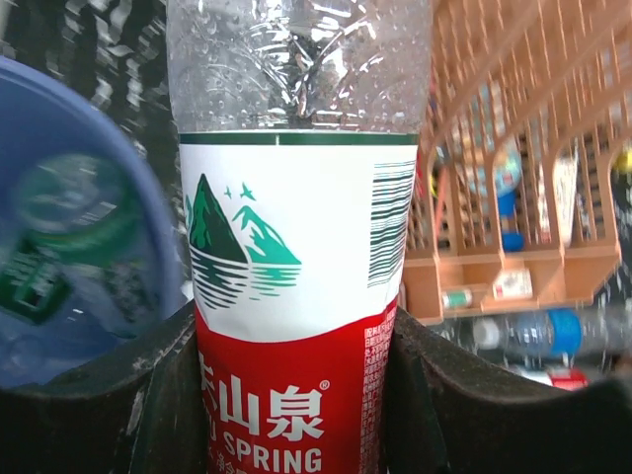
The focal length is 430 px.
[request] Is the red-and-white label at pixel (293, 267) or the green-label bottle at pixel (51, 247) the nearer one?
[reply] the red-and-white label
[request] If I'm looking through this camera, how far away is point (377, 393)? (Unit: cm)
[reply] approximately 9.7 centimetres
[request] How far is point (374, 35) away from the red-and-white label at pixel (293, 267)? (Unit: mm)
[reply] approximately 44 millimetres
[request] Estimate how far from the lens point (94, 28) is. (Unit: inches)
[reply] approximately 18.9 inches
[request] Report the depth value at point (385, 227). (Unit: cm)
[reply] approximately 8.6 centimetres
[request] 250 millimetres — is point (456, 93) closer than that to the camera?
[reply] nope
